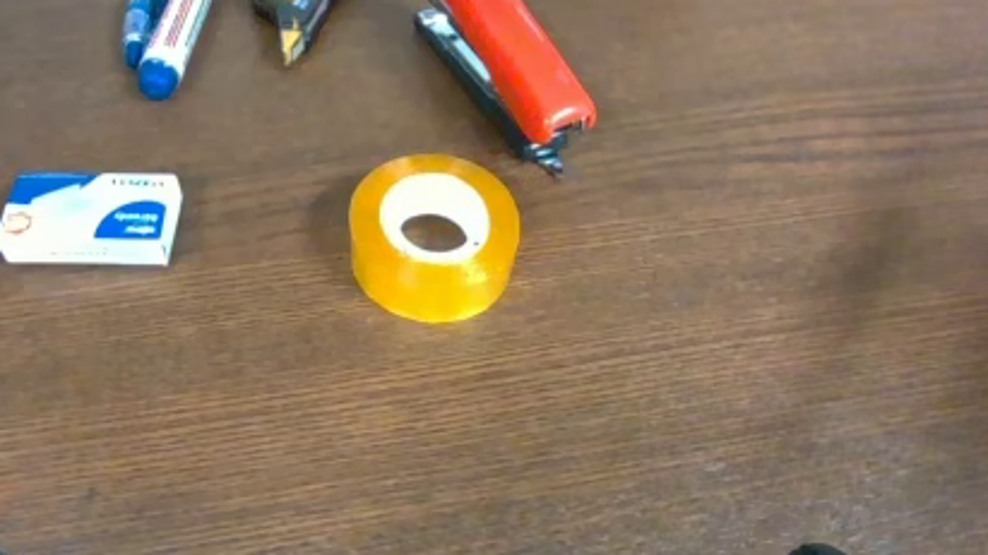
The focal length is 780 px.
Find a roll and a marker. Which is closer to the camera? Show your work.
Roll: at (426, 284), depth ≈ 23.6 cm
Marker: at (164, 58), depth ≈ 28.9 cm
Depths: 23.6 < 28.9
Closer: roll
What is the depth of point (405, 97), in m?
0.305
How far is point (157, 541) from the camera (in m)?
0.203
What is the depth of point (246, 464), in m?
0.216
